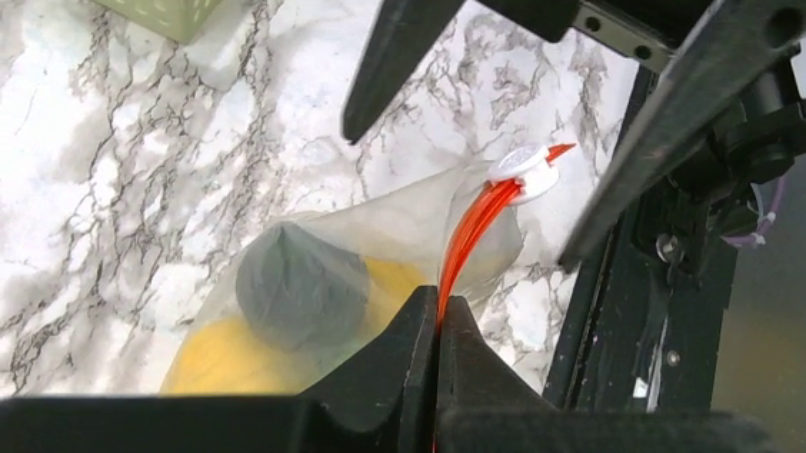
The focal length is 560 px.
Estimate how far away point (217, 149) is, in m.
0.38
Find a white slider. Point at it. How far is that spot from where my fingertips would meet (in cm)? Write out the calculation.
Where the fingertips would meet: at (437, 310), depth ≈ 14.9 cm
White slider: at (525, 165), depth ≈ 13.5 cm
Ahead = object depth - fingertip depth = 13.5 - 14.9 = -1.4 cm
Right of the fingertips ≈ 2.2 cm
Down from the fingertips ≈ -3.7 cm
Distance = sqrt(ahead^2 + right^2 + down^2) = sqrt((-1.4)^2 + 2.2^2 + (-3.7)^2) = 4.5 cm
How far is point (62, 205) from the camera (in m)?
0.34
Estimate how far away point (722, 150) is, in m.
0.46
